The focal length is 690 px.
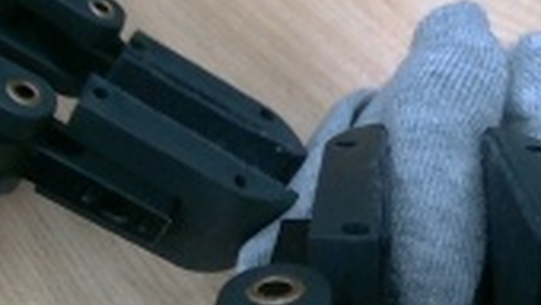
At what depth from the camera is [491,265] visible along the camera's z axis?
0.086 m

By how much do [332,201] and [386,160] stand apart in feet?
0.047

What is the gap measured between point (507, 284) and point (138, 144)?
2.53 inches

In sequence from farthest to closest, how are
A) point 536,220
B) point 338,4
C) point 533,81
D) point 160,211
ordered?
1. point 338,4
2. point 160,211
3. point 533,81
4. point 536,220

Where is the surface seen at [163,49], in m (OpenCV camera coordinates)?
(-0.020, -0.020, 0.140)

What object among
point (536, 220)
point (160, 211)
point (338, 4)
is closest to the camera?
point (536, 220)

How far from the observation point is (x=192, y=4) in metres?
0.197

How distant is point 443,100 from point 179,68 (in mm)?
60

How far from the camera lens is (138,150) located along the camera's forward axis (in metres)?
0.118

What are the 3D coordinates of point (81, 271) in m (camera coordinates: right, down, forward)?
(-0.039, 0.025, 0.154)

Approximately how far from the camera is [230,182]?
12.0cm

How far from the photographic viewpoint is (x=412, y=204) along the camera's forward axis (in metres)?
0.089

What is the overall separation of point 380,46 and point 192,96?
6.2 cm

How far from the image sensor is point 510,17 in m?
0.173

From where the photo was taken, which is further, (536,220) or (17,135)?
(17,135)

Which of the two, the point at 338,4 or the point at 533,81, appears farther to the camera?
the point at 338,4

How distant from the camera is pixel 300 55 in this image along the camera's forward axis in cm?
17.8

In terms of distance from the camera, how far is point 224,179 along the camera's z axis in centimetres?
12.0

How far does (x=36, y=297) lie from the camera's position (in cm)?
15.2

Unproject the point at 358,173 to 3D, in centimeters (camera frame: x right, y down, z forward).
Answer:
(1.1, 0.3, 8.6)

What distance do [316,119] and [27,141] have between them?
0.235 ft

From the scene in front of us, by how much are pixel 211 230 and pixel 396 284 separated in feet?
0.154
